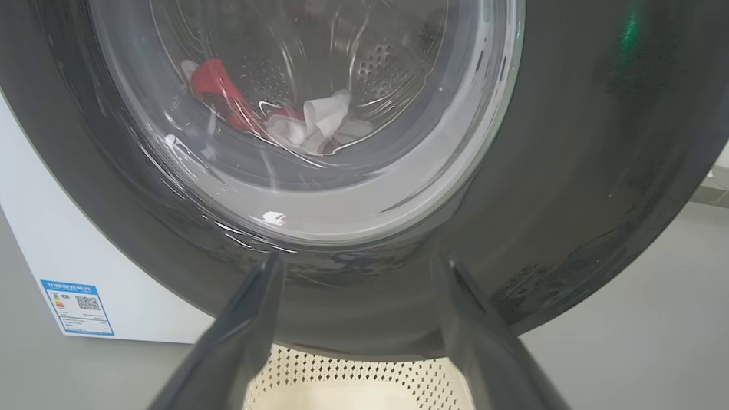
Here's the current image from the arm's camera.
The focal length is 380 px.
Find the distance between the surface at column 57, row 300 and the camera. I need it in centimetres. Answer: 45.6 centimetres
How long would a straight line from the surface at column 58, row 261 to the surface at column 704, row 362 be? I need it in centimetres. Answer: 108.6 centimetres
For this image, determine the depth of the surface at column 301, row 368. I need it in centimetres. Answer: 53.2 centimetres
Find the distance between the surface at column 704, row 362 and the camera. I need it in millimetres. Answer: 701 millimetres
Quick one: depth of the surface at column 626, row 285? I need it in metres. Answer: 0.846 metres
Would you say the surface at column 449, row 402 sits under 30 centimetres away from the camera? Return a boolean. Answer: false
